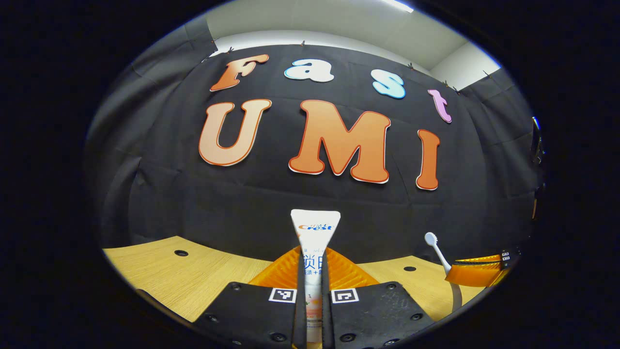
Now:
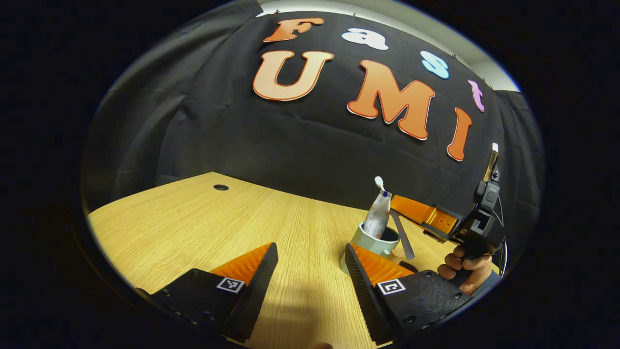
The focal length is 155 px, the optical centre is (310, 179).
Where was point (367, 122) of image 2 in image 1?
[313, 179]
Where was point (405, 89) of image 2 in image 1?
[354, 126]
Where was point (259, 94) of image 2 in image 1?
[204, 158]
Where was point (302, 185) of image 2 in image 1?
[258, 251]
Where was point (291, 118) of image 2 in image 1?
[235, 184]
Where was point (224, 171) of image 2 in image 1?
[187, 235]
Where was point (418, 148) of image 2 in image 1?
[380, 193]
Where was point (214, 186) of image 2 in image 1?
[175, 251]
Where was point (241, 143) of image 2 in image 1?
[195, 210]
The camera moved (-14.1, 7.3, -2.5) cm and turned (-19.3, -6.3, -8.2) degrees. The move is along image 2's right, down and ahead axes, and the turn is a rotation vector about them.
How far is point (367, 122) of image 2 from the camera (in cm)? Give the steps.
In image 1: (313, 179)
Lens distortion: too large to triangulate
Depth ≈ 56.1 cm
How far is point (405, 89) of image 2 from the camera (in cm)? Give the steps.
In image 1: (354, 126)
Lens distortion: too large to triangulate
Depth ≈ 49.1 cm
